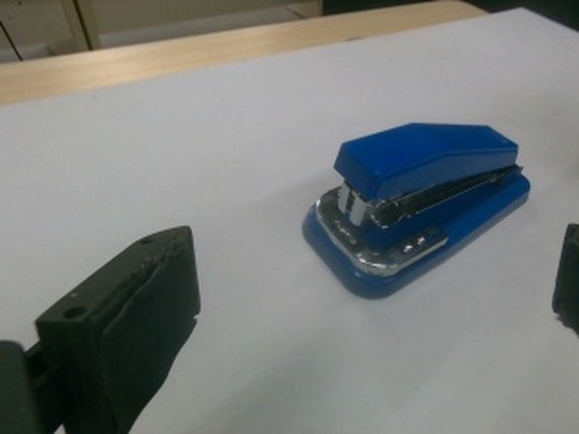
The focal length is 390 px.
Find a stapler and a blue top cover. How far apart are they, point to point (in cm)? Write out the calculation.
Stapler: at (435, 183), depth ~ 17.1 cm
Blue top cover: at (418, 156), depth ~ 15.4 cm
Gap in the image plane ~ 1.4 cm
Depth gap = 17.1 - 15.4 = 1.7 cm
Total distance = sqrt(gap in the image plane**2 + depth gap**2) = sqrt(1.4**2 + 1.7**2) = 2.2 cm
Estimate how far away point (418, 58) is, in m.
0.351
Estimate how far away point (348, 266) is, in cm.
17.1
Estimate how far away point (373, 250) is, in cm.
17.0
